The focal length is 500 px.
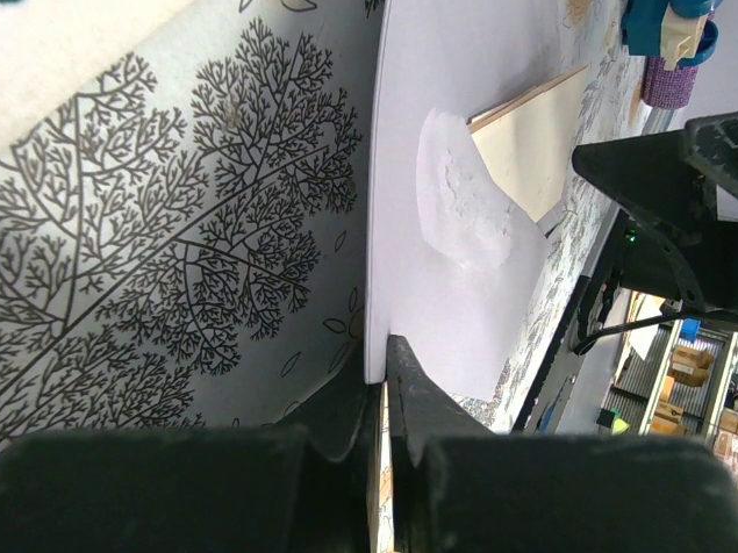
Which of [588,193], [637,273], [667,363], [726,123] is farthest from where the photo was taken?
[667,363]

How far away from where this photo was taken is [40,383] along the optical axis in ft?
0.250

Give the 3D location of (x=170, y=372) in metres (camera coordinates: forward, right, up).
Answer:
(0.095, -0.037, -0.018)

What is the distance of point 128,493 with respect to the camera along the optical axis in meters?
0.032

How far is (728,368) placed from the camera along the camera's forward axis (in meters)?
3.689

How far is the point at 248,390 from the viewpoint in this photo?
11.4 centimetres

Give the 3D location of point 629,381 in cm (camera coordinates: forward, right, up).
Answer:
(385.8, 207.6, -83.7)

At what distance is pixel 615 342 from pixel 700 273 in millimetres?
519

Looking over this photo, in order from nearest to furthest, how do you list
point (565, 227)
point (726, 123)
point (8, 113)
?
point (8, 113), point (726, 123), point (565, 227)

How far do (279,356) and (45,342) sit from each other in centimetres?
5.2

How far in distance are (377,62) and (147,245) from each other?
0.228 ft

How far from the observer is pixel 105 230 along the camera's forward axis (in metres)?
0.078

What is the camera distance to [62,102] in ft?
0.224

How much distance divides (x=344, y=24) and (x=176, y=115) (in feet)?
0.152

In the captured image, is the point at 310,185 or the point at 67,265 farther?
the point at 310,185

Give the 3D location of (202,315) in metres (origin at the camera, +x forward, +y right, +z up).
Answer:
(0.098, -0.032, -0.008)

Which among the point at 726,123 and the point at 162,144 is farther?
the point at 726,123

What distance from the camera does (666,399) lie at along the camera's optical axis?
3.755 meters

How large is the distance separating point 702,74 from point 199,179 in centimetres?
73.3

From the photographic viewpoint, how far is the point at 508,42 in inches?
6.82

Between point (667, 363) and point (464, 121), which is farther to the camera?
point (667, 363)

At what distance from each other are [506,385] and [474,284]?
116 millimetres

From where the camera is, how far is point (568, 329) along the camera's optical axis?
0.408 m
